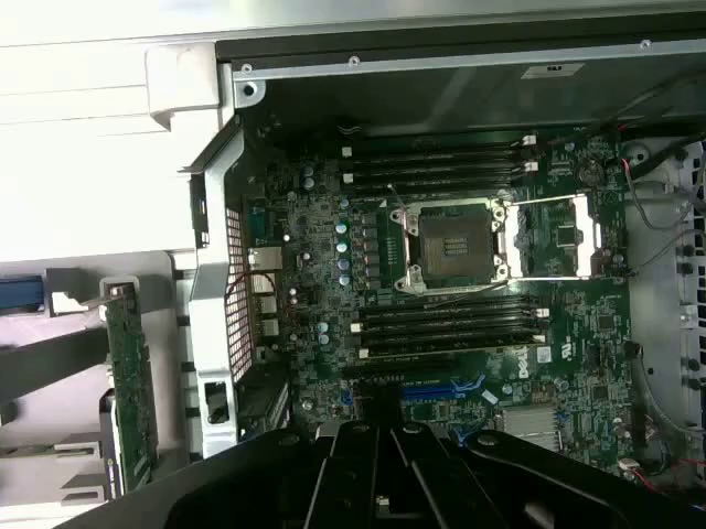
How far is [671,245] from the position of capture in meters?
0.371

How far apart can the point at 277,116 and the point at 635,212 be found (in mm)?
299

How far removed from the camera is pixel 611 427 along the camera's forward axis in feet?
1.178

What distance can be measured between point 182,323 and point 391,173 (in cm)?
21.6

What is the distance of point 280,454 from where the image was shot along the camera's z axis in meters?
0.095

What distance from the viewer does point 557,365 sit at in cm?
35.7

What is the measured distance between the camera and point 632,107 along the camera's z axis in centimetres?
31.2

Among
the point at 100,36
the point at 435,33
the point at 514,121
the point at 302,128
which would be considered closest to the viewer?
the point at 435,33

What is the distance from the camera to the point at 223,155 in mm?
215

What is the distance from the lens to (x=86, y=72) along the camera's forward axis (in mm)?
361

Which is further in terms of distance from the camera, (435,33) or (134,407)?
(134,407)

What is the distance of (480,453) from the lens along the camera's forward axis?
9.7 centimetres

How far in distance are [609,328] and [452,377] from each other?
0.137m

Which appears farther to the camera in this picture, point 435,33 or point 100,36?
point 100,36

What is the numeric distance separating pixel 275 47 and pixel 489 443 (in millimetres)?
186

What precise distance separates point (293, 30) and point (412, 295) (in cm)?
24.3

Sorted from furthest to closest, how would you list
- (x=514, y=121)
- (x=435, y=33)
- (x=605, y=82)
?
(x=514, y=121) → (x=605, y=82) → (x=435, y=33)

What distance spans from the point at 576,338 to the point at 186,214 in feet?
1.119

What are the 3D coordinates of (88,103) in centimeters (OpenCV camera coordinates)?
(-22.2, -14.1, 36.2)

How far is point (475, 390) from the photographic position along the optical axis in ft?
1.168

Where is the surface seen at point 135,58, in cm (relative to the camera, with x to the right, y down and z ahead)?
(-18.2, -17.7, 36.1)

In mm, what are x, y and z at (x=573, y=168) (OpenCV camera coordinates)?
(180, -83, 351)

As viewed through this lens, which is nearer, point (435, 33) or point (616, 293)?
point (435, 33)
